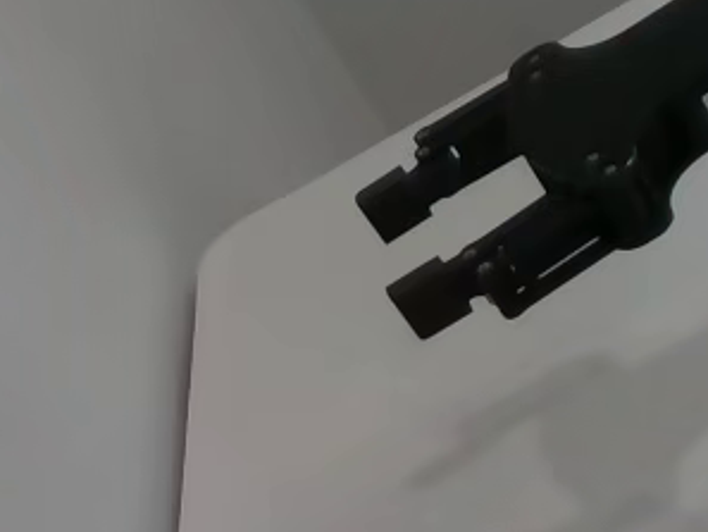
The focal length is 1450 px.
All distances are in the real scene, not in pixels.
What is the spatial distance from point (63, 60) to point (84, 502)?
0.252 m

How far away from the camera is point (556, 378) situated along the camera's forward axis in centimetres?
56.9

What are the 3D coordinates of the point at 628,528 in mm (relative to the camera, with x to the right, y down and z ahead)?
(93, 89, 493)

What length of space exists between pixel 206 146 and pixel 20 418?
33.6 cm

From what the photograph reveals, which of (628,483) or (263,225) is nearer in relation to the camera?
(628,483)

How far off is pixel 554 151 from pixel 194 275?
459 millimetres

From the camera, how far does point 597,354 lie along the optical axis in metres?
0.566

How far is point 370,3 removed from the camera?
1.112 m

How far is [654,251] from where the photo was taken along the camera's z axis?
595mm

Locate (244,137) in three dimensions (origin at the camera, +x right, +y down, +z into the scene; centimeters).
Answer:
(-7.1, -8.3, 93.9)

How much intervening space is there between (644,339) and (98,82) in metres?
0.344

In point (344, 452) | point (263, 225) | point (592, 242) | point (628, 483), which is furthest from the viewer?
point (263, 225)

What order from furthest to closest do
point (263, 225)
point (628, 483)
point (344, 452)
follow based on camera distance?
point (263, 225) → point (344, 452) → point (628, 483)

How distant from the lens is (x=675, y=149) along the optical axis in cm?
35.3

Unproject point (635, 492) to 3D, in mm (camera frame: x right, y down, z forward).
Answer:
(97, 79, 503)

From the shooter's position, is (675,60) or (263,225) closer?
(675,60)

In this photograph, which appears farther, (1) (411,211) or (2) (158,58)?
(2) (158,58)

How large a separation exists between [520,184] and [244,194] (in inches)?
10.39

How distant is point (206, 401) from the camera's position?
2.242ft

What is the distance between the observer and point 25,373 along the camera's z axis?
583mm

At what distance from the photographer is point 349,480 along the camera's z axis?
0.589 m

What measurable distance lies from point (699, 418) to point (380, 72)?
68.0 centimetres

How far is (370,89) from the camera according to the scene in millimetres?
1165
